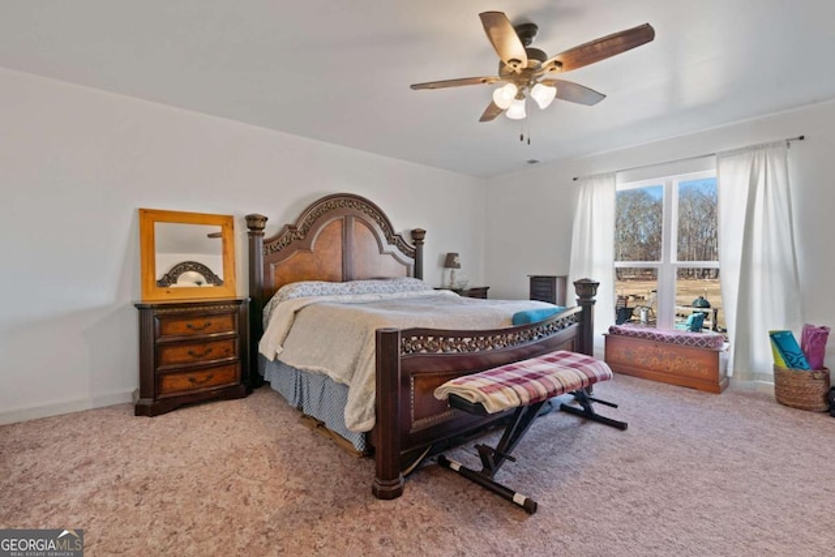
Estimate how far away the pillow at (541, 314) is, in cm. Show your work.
Endpoints: (511, 319), (564, 309)
Physical span ≈ 38.3 cm
Span in pixels = √((564 − 511)² + (319 − 309)²) = 54 px
Focal length ≈ 380 px
Distance = focal length × physical span / span in pixels = 380 × 38.3 / 54 = 269.5 cm
